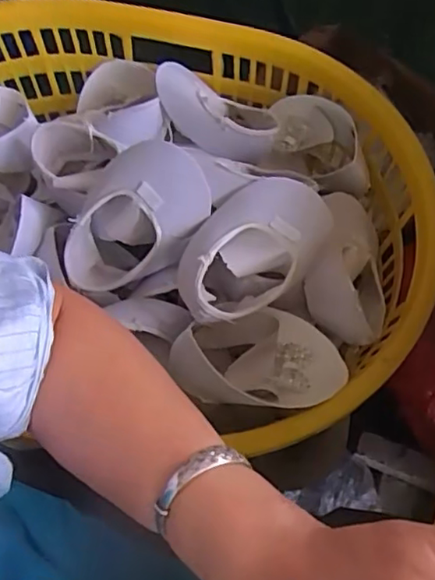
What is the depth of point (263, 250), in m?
0.483
